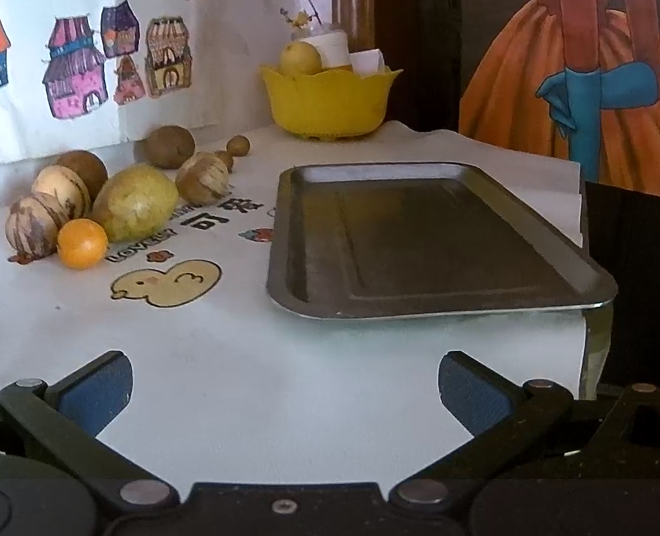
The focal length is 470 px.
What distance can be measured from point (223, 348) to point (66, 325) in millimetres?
91

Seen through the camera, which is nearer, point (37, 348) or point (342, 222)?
point (37, 348)

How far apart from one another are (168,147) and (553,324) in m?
0.436

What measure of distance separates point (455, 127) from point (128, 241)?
30.50 inches

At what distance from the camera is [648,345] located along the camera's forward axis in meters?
0.888

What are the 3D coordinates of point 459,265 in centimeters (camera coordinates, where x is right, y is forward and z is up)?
(8.6, 30.4, 0.1)

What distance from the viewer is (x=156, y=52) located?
0.507 m

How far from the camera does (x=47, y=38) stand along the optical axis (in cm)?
37.6

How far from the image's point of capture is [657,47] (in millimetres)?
658

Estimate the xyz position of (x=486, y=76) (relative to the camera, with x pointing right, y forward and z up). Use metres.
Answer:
(0.318, 0.850, 0.373)

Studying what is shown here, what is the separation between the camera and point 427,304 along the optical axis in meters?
0.232

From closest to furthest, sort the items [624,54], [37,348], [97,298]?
[37,348] < [97,298] < [624,54]

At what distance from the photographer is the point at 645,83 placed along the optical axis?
701mm

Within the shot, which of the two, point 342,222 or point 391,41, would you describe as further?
point 391,41

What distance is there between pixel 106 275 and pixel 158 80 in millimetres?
345

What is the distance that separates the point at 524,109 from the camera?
84.4cm

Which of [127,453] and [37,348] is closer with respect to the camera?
[127,453]

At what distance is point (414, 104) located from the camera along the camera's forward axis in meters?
0.934

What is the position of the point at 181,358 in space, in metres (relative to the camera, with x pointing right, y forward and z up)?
(-0.069, 0.212, -0.043)

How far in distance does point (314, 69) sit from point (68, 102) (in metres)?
0.314

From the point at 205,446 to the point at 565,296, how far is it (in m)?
0.197

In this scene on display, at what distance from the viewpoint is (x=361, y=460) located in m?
0.164

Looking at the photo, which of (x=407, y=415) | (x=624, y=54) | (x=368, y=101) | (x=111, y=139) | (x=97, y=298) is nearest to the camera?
(x=407, y=415)
